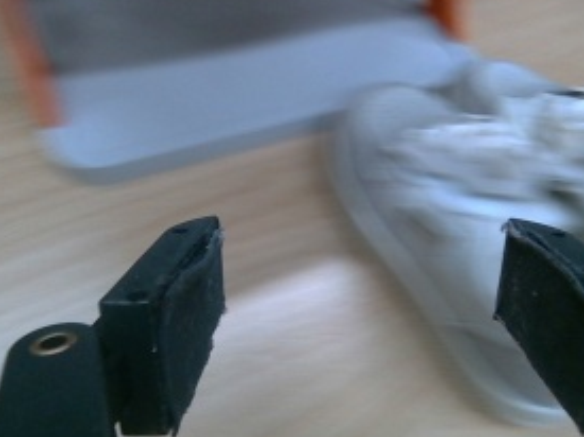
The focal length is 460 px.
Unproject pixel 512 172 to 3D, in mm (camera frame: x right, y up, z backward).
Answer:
(74, 15, -150)

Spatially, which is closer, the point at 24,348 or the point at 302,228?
the point at 24,348

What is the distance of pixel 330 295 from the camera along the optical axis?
0.19m

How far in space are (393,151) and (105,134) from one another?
13.3cm

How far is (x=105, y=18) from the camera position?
0.27 meters

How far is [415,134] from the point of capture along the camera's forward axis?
0.18 meters

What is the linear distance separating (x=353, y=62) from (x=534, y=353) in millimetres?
221

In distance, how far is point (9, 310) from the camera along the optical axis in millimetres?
178

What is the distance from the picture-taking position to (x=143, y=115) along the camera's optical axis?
0.23 metres

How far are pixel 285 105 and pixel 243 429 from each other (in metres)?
0.16

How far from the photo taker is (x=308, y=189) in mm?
224

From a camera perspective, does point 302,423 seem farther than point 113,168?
No

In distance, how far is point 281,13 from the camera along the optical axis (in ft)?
0.94

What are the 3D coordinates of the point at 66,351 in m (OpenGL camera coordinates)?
(-0.030, -0.018, -0.063)

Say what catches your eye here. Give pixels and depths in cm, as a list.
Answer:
- blurred shoe (517, 168): 15.1 cm

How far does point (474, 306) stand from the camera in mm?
146

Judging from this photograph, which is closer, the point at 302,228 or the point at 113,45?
the point at 302,228

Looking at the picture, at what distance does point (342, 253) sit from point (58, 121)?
0.14 metres
